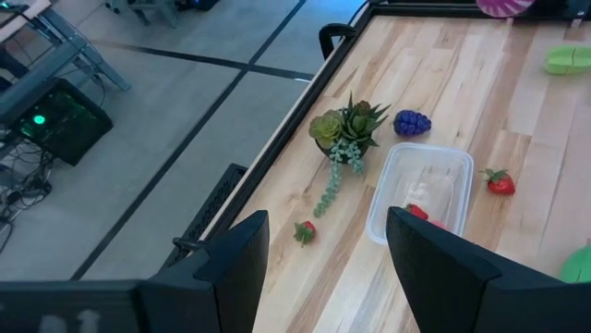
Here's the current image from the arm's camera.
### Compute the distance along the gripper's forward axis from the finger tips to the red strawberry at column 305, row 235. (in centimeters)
31.7 cm

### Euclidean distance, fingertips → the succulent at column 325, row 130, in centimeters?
41.4 cm

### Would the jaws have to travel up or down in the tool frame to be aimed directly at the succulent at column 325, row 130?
down

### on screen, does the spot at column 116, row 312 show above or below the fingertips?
below

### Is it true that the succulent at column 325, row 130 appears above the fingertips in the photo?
yes

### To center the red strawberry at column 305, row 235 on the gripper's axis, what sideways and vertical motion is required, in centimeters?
0.1 cm left / 20.6 cm down

